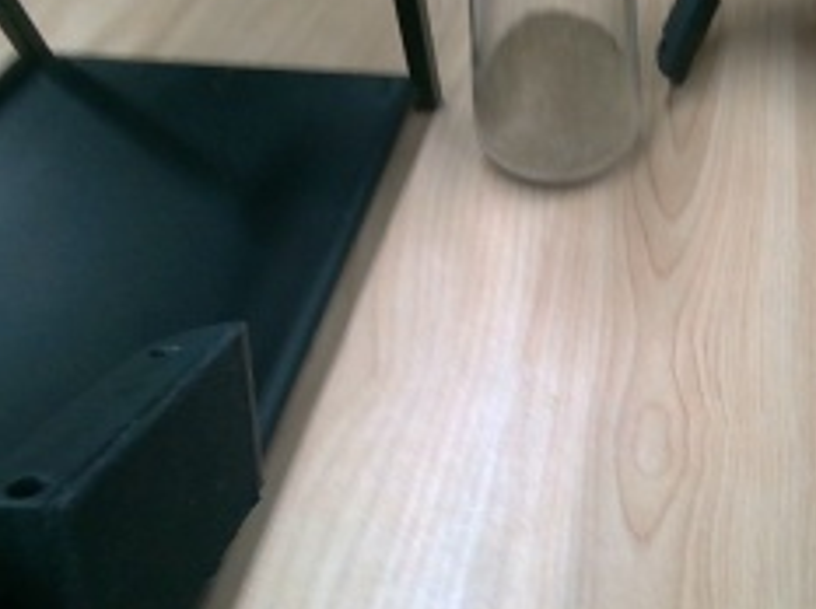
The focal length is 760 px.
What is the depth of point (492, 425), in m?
0.231
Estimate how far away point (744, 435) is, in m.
0.223
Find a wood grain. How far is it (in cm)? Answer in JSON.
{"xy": [600, 526], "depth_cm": 21.0}
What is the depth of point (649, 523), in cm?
20.9
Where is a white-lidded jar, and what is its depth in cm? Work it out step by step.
Location: (555, 54)
Edge pixels: (474, 37), (635, 28)
Span in pixels = √((635 - 474)² + (37 - 28)²) = 161 px
Physical span ≈ 5.4 cm
Depth = focal length · physical span / span in pixels = 760 · 5.4 / 161 = 25.5 cm
